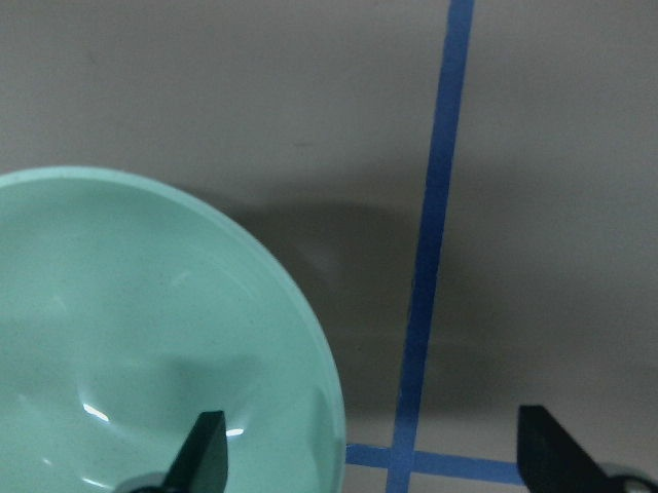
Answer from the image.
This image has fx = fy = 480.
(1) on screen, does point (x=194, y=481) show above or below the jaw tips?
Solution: below
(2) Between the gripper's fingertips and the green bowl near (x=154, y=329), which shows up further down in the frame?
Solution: the gripper's fingertips
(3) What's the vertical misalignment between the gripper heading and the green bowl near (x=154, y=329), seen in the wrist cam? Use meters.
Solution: up by 0.021
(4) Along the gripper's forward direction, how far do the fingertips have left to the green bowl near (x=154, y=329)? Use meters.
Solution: 0.035
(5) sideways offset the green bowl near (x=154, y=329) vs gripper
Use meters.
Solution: left by 0.084
